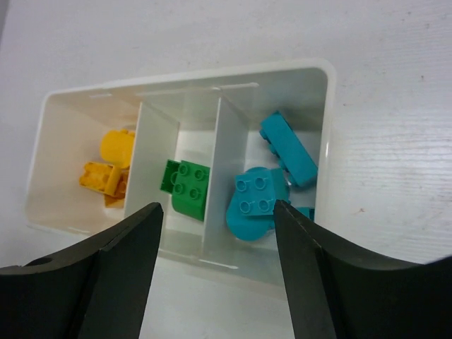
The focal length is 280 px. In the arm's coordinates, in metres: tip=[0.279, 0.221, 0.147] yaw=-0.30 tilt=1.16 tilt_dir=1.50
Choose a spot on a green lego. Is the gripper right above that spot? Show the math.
Green lego: pixel (188, 197)
Going straight down, the gripper lands at: (264, 215)
Gap right in the picture ≈ -0.061 m
Gap up in the picture ≈ 0.017 m
Picture right, in the arm's axes = (cos(yaw), sin(yaw)) = (cos(-0.30), sin(-0.30)) = (0.955, -0.296)
Picture up, in the arm's axes = (-sin(yaw), cos(yaw)) = (0.296, 0.955)
Move = gap right · picture right + gap up · picture up = -0.061 · (0.955, -0.296) + 0.017 · (0.296, 0.955) = (-0.053, 0.034) m
New position = tip + move = (0.279, 0.221) + (-0.053, 0.034) = (0.226, 0.255) m
Length of the move = √((-0.053)² + 0.034²) = 0.063 m
Lined up (within 0.02 m)? 0.063 ≥ 0.02, so no
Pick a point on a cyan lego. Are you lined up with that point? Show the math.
Cyan lego: pixel (286, 146)
Going straight down, the gripper lands at: (264, 215)
Gap right in the picture ≈ 0.016 m
Gap up in the picture ≈ 0.055 m
Picture right, in the arm's axes = (cos(yaw), sin(yaw)) = (cos(-0.30), sin(-0.30)) = (0.955, -0.296)
Picture up, in the arm's axes = (-sin(yaw), cos(yaw)) = (0.296, 0.955)
Move = gap right · picture right + gap up · picture up = 0.016 · (0.955, -0.296) + 0.055 · (0.296, 0.955) = (0.032, 0.048) m
New position = tip + move = (0.279, 0.221) + (0.032, 0.048) = (0.311, 0.269) m
Length of the move = √(0.032² + 0.048²) = 0.058 m
Lined up (within 0.02 m)? 0.058 ≥ 0.02, so no
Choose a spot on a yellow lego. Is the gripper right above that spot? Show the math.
Yellow lego: pixel (101, 176)
Going straight down, the gripper lands at: (264, 215)
Gap right in the picture ≈ -0.187 m
Gap up in the picture ≈ 0.050 m
Picture right, in the arm's axes = (cos(yaw), sin(yaw)) = (cos(-0.30), sin(-0.30)) = (0.955, -0.296)
Picture up, in the arm's axes = (-sin(yaw), cos(yaw)) = (0.296, 0.955)
Move = gap right · picture right + gap up · picture up = -0.187 · (0.955, -0.296) + 0.050 · (0.296, 0.955) = (-0.164, 0.103) m
New position = tip + move = (0.279, 0.221) + (-0.164, 0.103) = (0.115, 0.324) m
Length of the move = √((-0.164)² + 0.103²) = 0.194 m
Lined up (within 0.02 m)? 0.194 ≥ 0.02, so no
